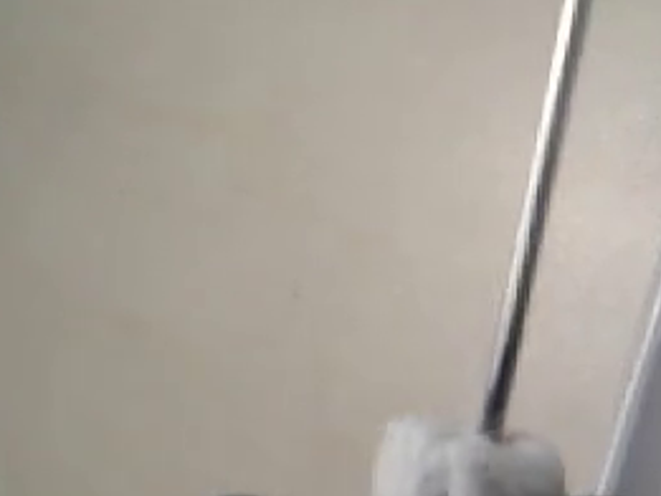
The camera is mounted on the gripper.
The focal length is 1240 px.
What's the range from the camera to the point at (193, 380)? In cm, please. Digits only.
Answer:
40.2
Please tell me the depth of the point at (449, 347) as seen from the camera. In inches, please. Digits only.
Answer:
12.0
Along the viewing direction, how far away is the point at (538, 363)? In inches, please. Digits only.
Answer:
11.0
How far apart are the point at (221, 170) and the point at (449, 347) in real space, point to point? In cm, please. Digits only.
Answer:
12.9
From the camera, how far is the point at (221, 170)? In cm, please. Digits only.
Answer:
40.6
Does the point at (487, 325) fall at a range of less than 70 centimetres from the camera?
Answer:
yes
